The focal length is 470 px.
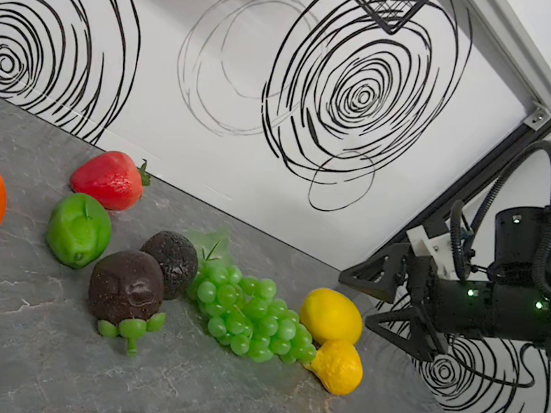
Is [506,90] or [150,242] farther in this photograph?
[506,90]

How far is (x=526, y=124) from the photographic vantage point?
927mm

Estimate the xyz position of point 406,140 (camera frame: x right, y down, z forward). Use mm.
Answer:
(201, -101, 851)

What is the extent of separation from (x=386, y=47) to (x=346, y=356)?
1.346 feet

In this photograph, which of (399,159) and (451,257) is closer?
(451,257)

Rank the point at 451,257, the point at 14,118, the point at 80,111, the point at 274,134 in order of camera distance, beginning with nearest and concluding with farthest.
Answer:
the point at 14,118, the point at 80,111, the point at 451,257, the point at 274,134

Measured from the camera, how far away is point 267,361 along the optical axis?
50.6 centimetres

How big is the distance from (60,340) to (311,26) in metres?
0.50

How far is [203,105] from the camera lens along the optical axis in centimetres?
64.6

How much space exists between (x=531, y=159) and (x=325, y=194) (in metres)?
0.35

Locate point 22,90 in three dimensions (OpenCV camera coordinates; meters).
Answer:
(-0.306, -0.132, 0.516)

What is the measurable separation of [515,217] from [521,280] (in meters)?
0.06

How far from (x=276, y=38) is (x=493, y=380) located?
603 mm

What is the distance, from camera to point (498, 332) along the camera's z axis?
555 mm

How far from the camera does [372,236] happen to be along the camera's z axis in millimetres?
970

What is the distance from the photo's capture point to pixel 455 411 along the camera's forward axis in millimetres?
852

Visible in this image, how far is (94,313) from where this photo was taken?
35.3cm

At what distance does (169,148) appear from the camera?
659mm

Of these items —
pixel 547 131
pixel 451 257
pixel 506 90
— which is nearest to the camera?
pixel 451 257

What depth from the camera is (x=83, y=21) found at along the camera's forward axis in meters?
0.51

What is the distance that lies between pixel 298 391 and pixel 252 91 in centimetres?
37.3

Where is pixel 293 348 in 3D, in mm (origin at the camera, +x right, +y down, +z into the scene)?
(13, 137, 498)

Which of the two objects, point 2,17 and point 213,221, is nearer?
point 2,17
